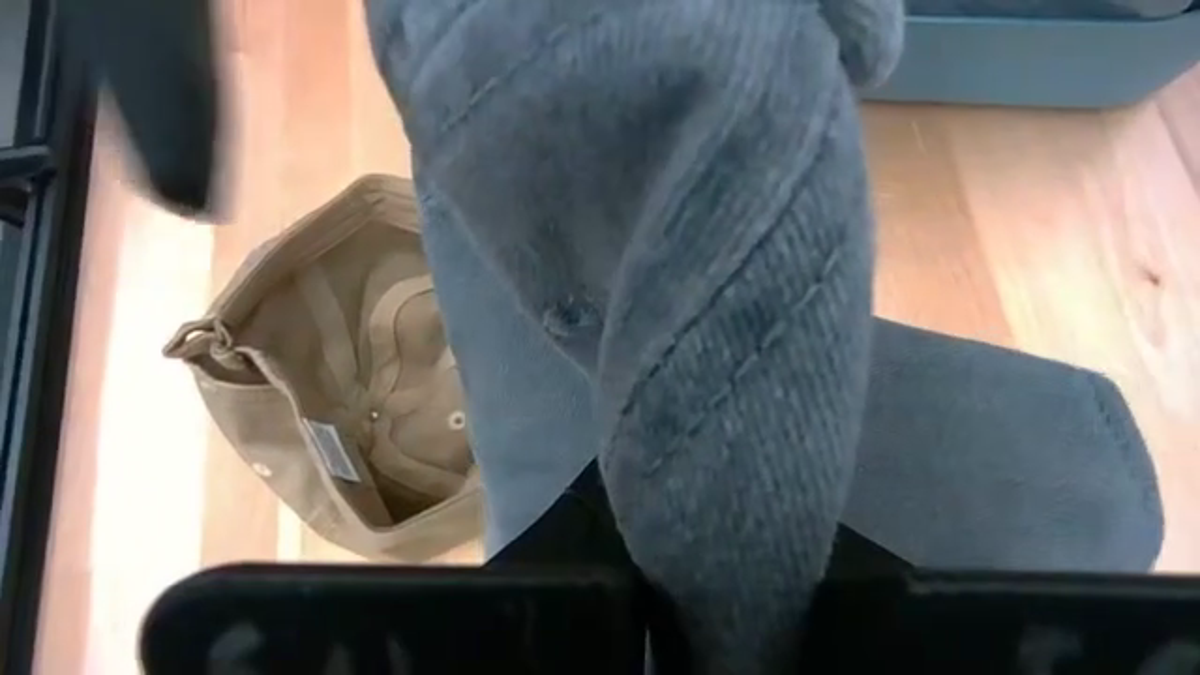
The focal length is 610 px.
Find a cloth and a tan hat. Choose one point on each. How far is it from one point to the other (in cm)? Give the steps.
Cloth: pixel (630, 130), depth ≈ 7.0 cm
Tan hat: pixel (314, 349), depth ≈ 31.7 cm
Offset in the image plane ≈ 15.8 cm
Depth offset = 31.7 - 7.0 = 24.7 cm
Total distance = sqrt(offset in the image plane^2 + depth offset^2) = sqrt(15.8^2 + 24.7^2) = 29.3 cm
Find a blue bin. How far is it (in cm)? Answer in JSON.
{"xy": [989, 62], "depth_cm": 26.2}
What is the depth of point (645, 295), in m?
0.067
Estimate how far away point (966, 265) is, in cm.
29.0
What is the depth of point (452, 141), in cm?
8.0
